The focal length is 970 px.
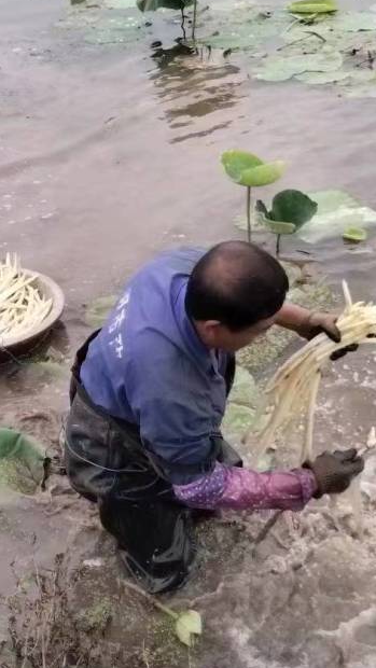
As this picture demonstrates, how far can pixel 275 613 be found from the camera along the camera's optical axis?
2.90 m

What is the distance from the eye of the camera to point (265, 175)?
4032mm

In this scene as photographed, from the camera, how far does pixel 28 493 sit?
3.35m

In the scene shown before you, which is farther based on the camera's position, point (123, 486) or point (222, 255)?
point (123, 486)

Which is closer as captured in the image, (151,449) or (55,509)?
(151,449)

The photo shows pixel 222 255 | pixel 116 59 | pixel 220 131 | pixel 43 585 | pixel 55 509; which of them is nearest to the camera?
pixel 222 255

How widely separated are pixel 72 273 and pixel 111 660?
2.03m

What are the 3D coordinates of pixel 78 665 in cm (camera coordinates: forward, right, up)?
(262, -29, -87)

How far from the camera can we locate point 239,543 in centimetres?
315

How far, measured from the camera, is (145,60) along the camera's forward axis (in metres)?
6.31

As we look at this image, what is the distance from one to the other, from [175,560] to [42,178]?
2713 millimetres

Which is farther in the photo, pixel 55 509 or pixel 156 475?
pixel 55 509

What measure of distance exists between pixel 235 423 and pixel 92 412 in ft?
2.89

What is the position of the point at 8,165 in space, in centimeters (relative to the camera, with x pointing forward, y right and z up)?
(522, -98, 92)

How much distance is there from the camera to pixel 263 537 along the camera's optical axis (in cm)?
309

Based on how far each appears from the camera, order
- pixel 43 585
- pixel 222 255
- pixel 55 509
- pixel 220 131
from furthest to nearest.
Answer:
pixel 220 131
pixel 55 509
pixel 43 585
pixel 222 255

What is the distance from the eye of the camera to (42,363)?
12.7ft

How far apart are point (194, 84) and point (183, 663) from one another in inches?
158

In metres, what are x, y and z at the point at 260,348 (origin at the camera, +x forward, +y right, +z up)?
(3.91, 0.28, -0.05)

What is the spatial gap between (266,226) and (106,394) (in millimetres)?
1752

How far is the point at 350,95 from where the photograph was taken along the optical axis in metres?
5.60

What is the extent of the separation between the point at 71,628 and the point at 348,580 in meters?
0.83

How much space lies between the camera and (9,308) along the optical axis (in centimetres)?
392
